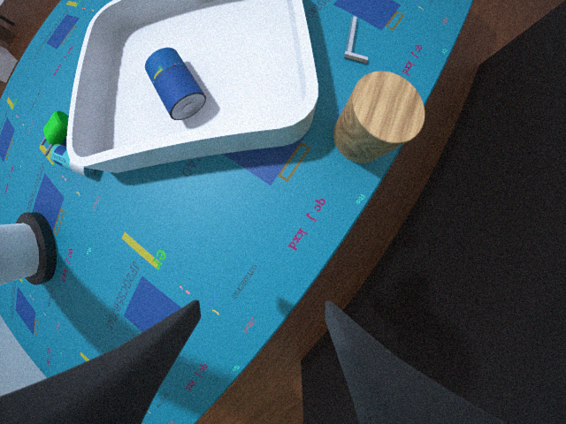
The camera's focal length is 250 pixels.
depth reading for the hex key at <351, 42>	18.8 cm.
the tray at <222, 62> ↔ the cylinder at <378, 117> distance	15.2 cm.
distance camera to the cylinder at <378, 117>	12.7 cm.
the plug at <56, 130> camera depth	18.5 cm.
